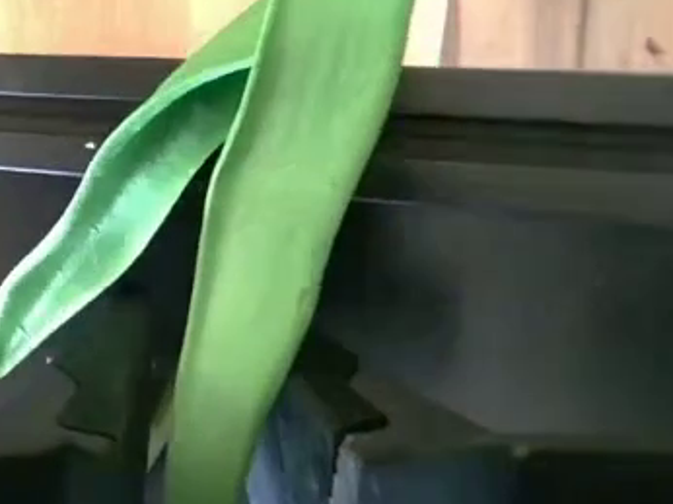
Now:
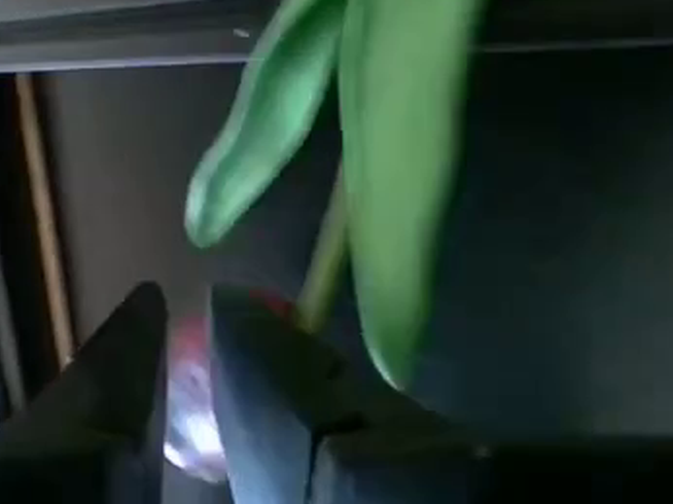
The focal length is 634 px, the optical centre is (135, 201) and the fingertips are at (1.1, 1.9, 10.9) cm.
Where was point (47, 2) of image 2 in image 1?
out of view
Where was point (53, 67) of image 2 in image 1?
out of view
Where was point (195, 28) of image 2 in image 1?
[27, 130]
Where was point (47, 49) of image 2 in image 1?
out of view
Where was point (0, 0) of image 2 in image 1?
out of view
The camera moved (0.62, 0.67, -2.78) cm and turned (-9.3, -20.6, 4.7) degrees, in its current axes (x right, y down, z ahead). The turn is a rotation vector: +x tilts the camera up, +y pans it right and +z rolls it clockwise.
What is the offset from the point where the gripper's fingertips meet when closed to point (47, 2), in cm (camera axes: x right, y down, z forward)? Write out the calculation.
In image 1: out of view, so can't triangulate
Estimated depth ≈ 15.5 cm
Right of the camera = (x − centre x) × depth ÷ focal length = (47 − 135) × 15.5 ÷ 634 = -2.2 cm
Down from the camera = (y − centre y) × depth ÷ focal length = (2 − 201) × 15.5 ÷ 634 = -4.9 cm
Offset = (right, down, depth) − fingertips = (-2.2, -4.9, 15.5) − (1.1, 1.9, 10.9) = (-3.3, -6.8, 4.6) cm
Between the fingers? no
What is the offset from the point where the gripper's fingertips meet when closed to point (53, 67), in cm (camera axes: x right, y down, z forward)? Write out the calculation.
In image 1: out of view, so can't triangulate
Estimated depth ≈ 16.1 cm
Right of the camera = (x − centre x) × depth ÷ focal length = (53 − 135) × 16.1 ÷ 634 = -2.1 cm
Down from the camera = (y − centre y) × depth ÷ focal length = (67 − 201) × 16.1 ÷ 634 = -3.4 cm
Offset = (right, down, depth) − fingertips = (-2.1, -3.4, 16.1) − (1.1, 1.9, 10.9) = (-3.2, -5.3, 5.2) cm
Between the fingers? no
